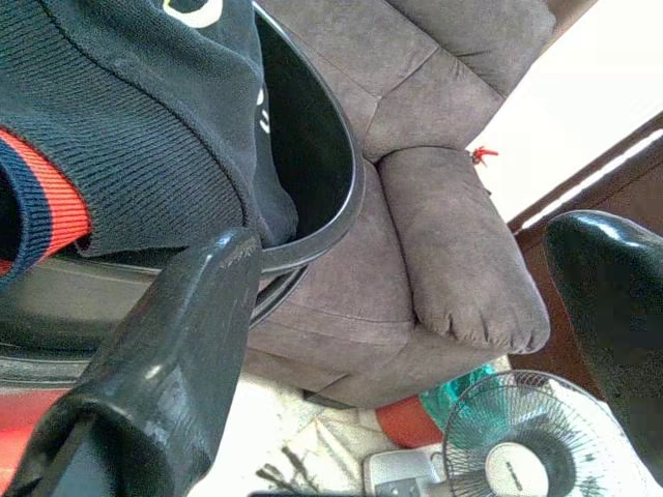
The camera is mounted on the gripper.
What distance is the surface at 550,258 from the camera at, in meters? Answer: 0.101 meters
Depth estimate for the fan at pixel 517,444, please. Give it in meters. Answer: 0.728 meters
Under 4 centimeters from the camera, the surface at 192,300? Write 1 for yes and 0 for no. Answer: 0
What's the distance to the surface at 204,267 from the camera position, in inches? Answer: 2.8 inches
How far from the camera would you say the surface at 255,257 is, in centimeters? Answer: 9.6 centimeters
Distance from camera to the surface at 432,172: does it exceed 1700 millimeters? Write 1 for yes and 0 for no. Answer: 0
